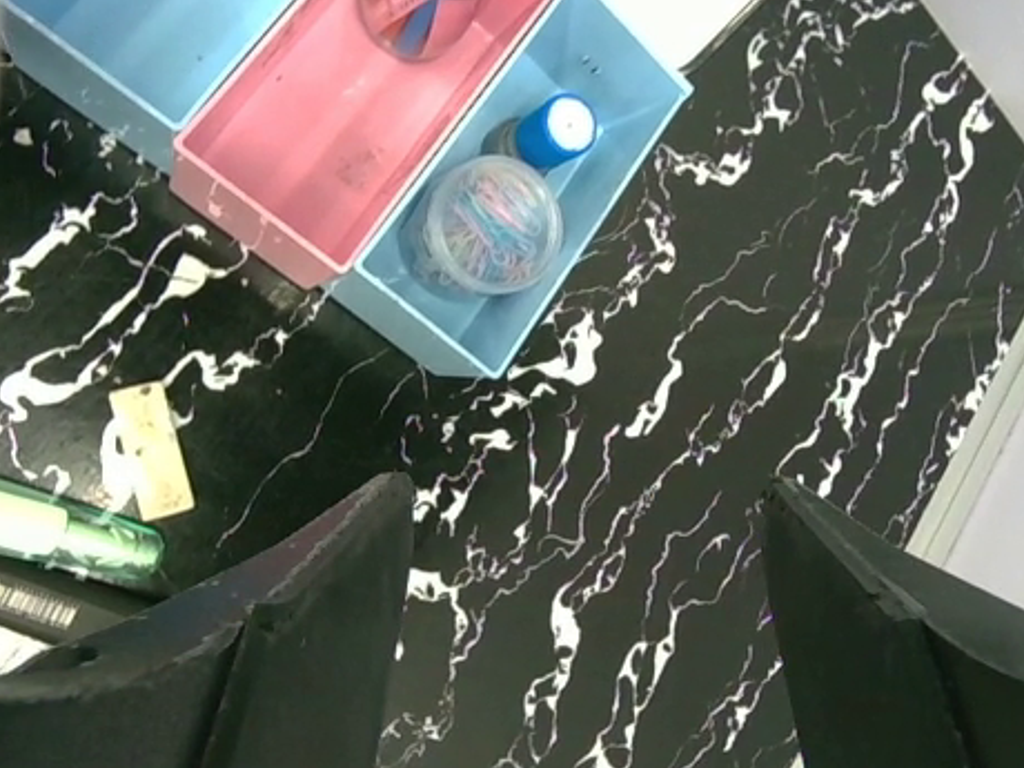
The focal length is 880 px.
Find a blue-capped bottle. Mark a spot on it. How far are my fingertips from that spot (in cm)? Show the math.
Where the fingertips would meet: pixel (581, 497), depth: about 14.9 cm
Blue-capped bottle: pixel (555, 130), depth: about 37.7 cm
Ahead = object depth - fingertip depth = 37.7 - 14.9 = 22.8 cm
Right of the fingertips: about -1.4 cm
Down from the fingertips: about -12.9 cm
Straight-line distance = sqrt(ahead^2 + right^2 + down^2) = sqrt(22.8^2 + (-1.4)^2 + (-12.9)^2) = 26.2 cm
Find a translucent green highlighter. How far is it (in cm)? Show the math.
Pixel: (27, 524)
Opposite edges: (29, 559), (46, 494)
Span in the image = sqrt((46 - 29)^2 + (559 - 494)^2) = 67 px
Actual span: about 2.5 cm
Depth = focal length * actual span / span in the image = 880 * 2.5 / 67 = 32.8 cm
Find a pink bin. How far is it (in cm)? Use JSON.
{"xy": [319, 134], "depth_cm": 39.4}
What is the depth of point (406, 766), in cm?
40.8
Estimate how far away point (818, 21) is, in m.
0.54
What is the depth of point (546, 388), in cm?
44.8
